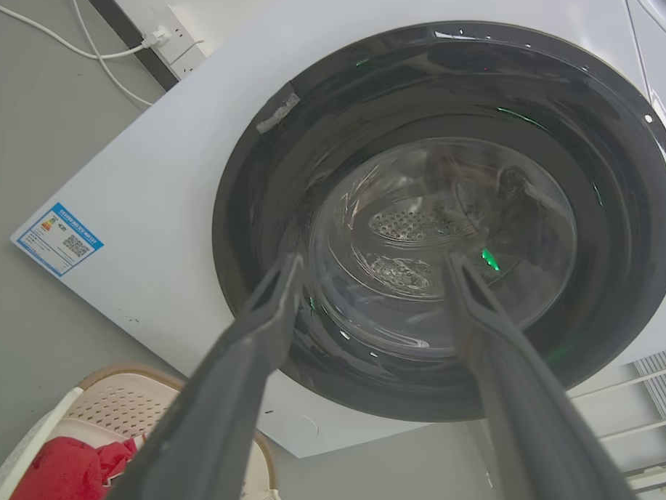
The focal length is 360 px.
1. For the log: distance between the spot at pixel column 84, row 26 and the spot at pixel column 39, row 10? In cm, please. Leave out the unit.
9.4
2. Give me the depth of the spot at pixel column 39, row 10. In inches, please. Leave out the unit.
29.9
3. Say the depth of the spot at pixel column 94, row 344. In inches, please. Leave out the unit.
22.0
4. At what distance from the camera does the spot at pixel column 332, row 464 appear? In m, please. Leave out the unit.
0.825
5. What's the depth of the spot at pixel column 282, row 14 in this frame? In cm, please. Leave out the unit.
29.4
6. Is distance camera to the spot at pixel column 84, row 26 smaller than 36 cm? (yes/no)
no
